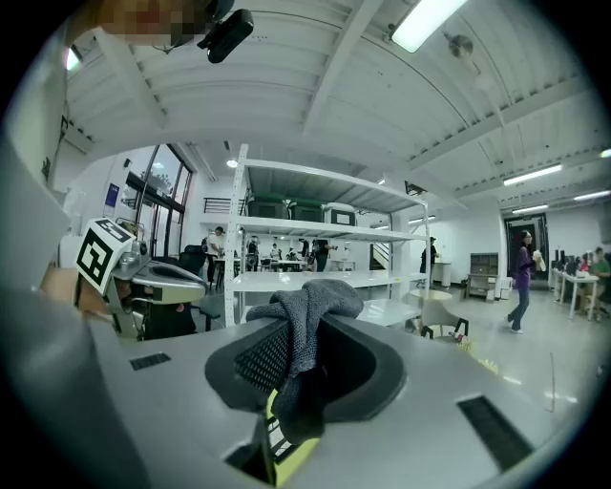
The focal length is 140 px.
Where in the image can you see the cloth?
(308,314)

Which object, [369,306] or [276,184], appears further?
[369,306]

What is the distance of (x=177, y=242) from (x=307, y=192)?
6346 millimetres

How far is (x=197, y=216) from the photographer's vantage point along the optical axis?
566.6 cm

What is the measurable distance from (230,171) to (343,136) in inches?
242.93

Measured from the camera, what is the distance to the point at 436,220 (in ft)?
11.859

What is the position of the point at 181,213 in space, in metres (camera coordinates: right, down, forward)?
(-5.362, -1.328, 4.976)

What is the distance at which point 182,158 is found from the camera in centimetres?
409.6

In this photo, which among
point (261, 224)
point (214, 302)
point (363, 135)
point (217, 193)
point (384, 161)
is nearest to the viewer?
point (261, 224)

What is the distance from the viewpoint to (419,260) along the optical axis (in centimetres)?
412.3

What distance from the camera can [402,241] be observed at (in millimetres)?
1750

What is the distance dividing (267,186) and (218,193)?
669.1 centimetres

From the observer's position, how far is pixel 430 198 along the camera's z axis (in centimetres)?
349.1

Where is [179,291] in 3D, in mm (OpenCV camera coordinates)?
(-168, 63, 150)

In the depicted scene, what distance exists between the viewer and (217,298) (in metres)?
2.704

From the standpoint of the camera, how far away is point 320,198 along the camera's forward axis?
5.126 ft

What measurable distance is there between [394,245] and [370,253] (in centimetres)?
204.7

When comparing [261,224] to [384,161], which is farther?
[384,161]
